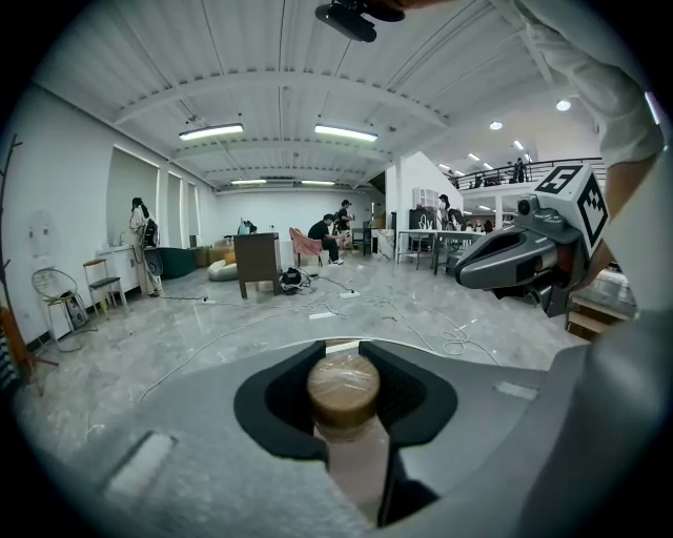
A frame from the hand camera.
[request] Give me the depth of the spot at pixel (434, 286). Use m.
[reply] I'd estimate 2.06 m.
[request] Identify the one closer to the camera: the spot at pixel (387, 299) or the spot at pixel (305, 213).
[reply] The spot at pixel (387, 299) is in front.
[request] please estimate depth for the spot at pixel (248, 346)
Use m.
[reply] It's about 0.95 m away.
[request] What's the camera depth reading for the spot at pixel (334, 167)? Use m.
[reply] It's about 4.68 m away.
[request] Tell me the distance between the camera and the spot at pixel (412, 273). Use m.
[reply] 2.74 m or so.
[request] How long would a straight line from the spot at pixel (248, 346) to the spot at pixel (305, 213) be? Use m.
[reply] Roughly 5.05 m in a straight line.
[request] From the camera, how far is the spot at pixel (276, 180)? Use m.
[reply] 4.78 m from the camera.
